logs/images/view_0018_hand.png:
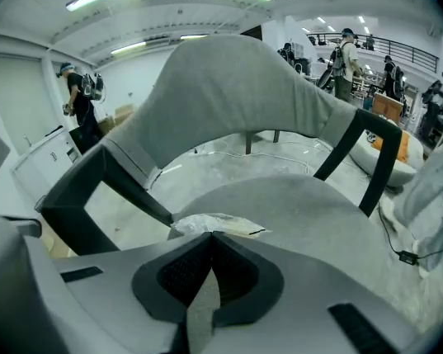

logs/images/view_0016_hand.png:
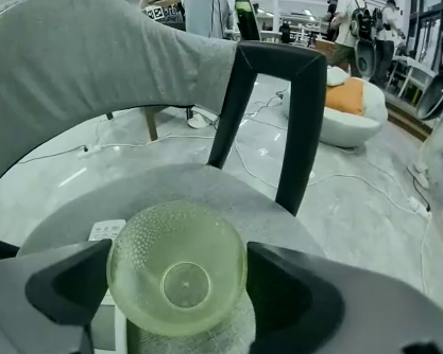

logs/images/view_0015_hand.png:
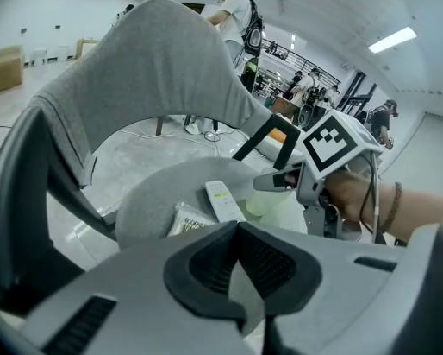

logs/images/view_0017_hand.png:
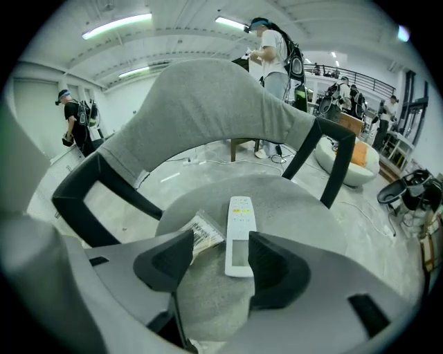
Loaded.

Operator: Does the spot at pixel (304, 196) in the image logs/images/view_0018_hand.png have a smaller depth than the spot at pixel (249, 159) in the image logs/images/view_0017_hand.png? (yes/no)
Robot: Yes.
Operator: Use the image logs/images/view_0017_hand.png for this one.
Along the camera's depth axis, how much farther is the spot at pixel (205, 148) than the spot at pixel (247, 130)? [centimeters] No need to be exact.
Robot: 128 cm.
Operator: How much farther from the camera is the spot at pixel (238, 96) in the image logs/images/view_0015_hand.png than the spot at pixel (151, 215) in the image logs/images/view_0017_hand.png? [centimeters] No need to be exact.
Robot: 11 cm.
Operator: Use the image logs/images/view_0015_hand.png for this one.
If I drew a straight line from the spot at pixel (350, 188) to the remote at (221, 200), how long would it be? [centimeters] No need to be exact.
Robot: 23 cm.
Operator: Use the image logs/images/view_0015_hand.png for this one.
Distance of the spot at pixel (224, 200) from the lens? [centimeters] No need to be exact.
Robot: 28 cm.
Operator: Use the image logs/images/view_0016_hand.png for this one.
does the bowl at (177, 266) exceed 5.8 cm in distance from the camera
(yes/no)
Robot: Yes.
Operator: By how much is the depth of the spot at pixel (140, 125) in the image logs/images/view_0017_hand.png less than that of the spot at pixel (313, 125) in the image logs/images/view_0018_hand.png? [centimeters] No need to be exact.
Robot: 9 cm.
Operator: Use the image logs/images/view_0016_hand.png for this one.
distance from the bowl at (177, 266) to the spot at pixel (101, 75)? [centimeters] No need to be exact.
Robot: 31 cm.
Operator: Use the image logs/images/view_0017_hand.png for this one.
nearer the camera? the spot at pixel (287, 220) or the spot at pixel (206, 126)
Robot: The spot at pixel (287, 220).
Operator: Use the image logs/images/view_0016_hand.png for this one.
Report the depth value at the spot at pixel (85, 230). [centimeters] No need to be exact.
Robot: 17 cm.
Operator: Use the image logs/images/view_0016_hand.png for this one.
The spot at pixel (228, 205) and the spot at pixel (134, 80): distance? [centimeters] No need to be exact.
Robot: 26 cm.
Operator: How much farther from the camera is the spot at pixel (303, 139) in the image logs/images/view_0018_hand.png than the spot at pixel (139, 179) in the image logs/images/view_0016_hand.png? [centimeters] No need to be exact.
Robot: 110 cm.
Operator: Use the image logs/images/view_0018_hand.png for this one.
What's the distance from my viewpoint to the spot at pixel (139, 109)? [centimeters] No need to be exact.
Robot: 18 cm.
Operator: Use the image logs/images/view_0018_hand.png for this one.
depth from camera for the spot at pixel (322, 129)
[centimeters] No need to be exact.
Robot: 26 cm.
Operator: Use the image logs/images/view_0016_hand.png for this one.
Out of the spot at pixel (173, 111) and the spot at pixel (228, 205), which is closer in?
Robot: The spot at pixel (228, 205).
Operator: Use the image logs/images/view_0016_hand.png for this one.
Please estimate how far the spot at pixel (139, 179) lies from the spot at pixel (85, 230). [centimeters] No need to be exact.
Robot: 12 cm.
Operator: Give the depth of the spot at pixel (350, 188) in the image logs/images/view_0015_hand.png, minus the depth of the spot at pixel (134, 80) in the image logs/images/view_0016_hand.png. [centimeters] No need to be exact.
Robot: -10 cm.
